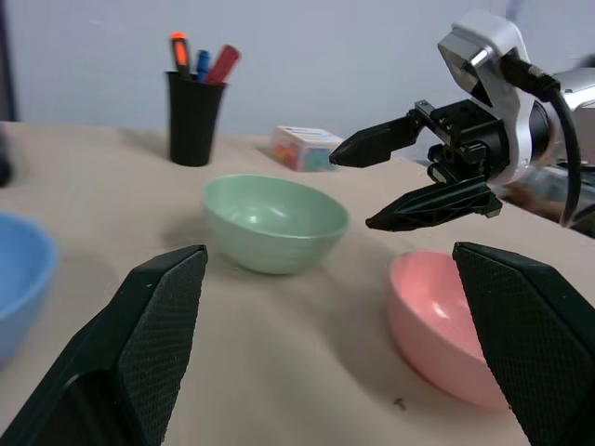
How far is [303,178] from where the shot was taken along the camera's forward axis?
1.945ft

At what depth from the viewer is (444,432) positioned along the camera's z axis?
210 millimetres

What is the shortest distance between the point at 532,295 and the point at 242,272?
0.871ft

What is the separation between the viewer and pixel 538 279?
7.2cm

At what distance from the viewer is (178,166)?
0.527 meters

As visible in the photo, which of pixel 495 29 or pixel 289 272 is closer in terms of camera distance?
pixel 495 29

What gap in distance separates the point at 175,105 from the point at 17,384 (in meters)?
0.385

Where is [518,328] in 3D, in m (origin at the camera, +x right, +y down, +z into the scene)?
(0.045, 0.021, 0.074)

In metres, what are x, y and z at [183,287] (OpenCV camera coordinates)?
(-0.026, 0.015, 0.084)

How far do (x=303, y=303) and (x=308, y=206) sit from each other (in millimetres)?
112

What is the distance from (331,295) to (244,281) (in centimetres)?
7.4

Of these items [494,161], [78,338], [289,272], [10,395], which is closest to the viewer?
[78,338]

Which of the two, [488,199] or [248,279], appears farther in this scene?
[248,279]

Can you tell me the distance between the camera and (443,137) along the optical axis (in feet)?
0.843

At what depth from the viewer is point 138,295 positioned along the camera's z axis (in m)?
0.068

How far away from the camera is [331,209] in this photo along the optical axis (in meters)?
0.343

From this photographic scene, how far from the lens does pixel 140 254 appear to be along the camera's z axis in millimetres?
314

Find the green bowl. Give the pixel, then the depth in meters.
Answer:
[274,223], 0.373 meters
